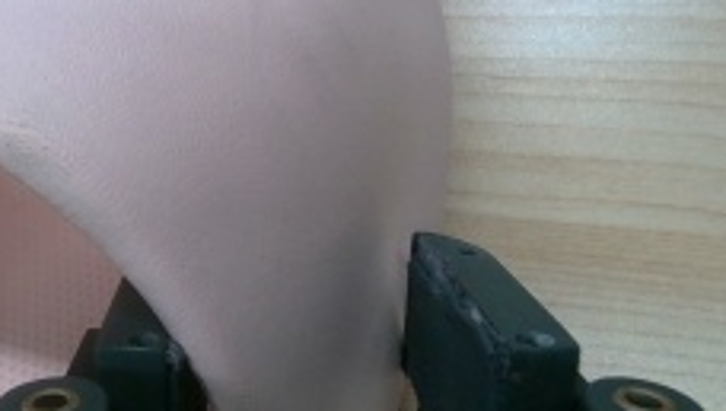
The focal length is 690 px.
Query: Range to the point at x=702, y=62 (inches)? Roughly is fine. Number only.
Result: 6
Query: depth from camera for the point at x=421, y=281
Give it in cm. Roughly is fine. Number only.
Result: 9
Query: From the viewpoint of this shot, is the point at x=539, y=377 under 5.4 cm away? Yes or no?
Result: no
